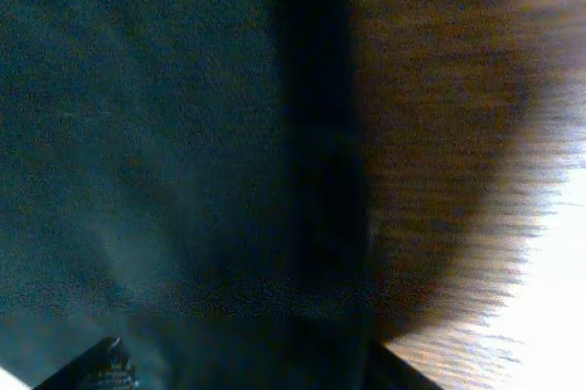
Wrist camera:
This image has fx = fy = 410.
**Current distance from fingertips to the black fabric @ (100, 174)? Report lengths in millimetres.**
approx. 55 mm

